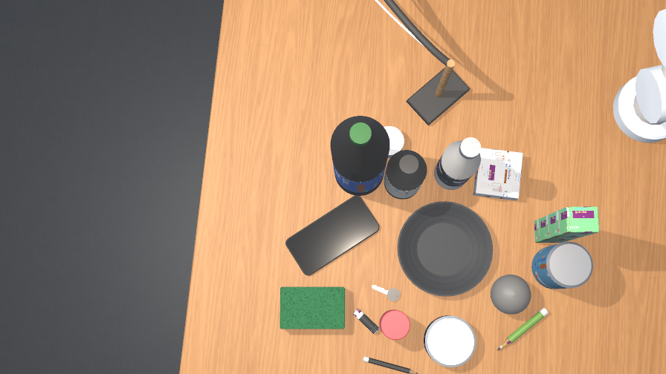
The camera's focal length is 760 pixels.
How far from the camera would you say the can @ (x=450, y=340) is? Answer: 1.26 m.
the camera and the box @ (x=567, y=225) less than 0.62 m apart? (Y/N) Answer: N.
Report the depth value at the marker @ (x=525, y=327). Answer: 1.28 m.
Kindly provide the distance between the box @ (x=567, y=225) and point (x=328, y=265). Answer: 0.42 m.
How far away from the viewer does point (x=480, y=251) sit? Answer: 1.30 m.
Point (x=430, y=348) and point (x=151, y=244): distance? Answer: 1.08 m.
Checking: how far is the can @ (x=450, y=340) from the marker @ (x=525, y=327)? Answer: 0.13 m.
